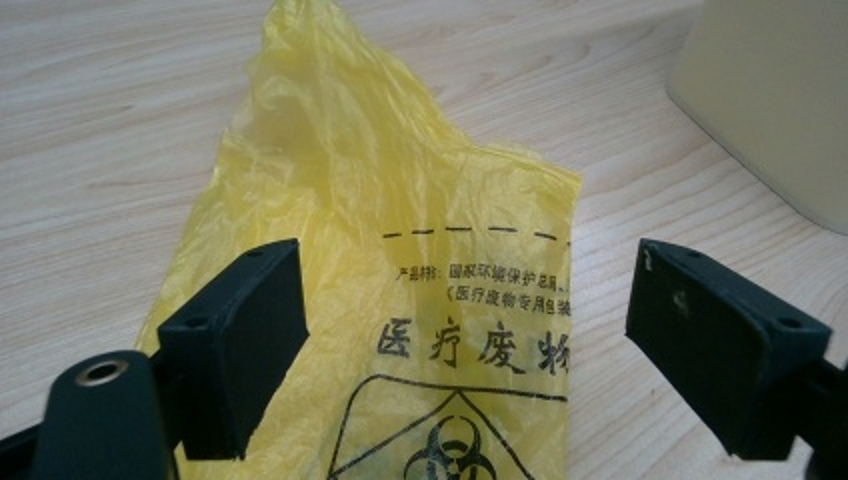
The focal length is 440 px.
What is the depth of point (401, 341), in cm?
15.6
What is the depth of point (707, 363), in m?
0.076
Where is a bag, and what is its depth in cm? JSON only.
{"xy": [401, 201], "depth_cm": 17.6}
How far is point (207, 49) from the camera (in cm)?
27.9
